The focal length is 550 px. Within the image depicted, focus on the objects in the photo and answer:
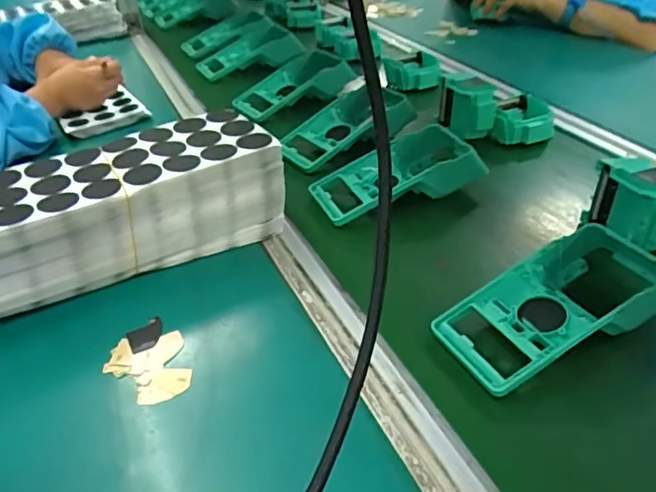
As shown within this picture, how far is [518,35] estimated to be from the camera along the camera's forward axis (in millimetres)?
1090

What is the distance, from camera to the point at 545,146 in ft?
2.37

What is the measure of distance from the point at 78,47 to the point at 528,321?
0.94 meters

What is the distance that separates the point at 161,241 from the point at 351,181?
0.761 feet

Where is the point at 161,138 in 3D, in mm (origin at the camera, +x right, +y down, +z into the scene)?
(-173, -112, 564)

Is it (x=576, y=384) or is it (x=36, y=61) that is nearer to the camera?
(x=576, y=384)

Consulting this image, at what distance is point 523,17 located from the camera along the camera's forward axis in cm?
109.0

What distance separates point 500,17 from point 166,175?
0.88m

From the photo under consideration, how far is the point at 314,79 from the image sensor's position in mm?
883

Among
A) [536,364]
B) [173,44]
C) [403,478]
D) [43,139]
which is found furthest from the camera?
[173,44]

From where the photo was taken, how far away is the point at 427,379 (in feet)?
1.47

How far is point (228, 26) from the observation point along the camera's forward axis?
3.711ft

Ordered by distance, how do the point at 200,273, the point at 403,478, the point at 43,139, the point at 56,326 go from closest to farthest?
the point at 403,478, the point at 56,326, the point at 200,273, the point at 43,139

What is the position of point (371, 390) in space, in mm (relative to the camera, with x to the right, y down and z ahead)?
(31, 107, 413)

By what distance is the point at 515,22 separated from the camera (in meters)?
1.11

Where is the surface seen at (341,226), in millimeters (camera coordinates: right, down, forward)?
(14, -21, 603)

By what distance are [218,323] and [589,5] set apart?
916 millimetres

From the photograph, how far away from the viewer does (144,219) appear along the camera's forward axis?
0.50 metres

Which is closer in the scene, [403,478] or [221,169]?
[403,478]

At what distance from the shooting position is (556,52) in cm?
106.3

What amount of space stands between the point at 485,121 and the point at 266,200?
0.33m

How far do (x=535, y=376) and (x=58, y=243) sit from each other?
1.305 feet

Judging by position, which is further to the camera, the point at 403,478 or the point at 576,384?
the point at 576,384
